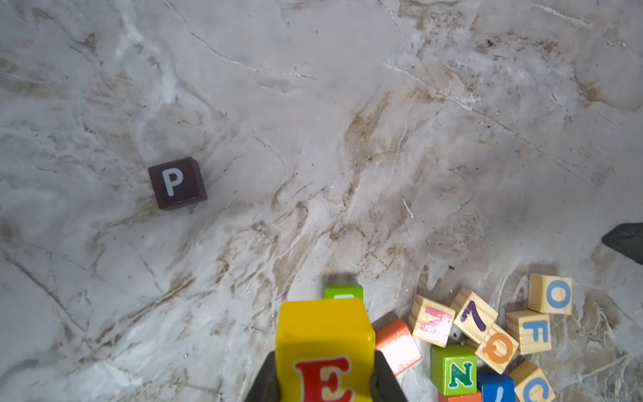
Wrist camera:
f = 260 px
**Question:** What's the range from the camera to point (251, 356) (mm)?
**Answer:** 201 millimeters

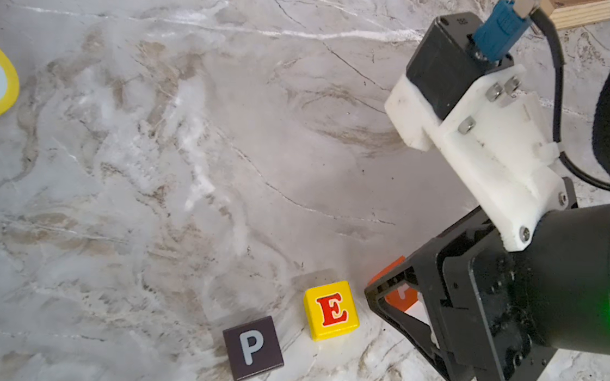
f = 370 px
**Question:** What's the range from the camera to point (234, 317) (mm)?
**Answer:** 232 millimeters

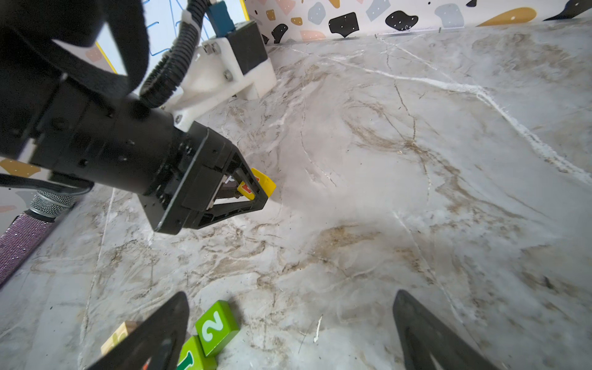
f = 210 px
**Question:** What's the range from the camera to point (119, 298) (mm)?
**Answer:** 252 millimeters

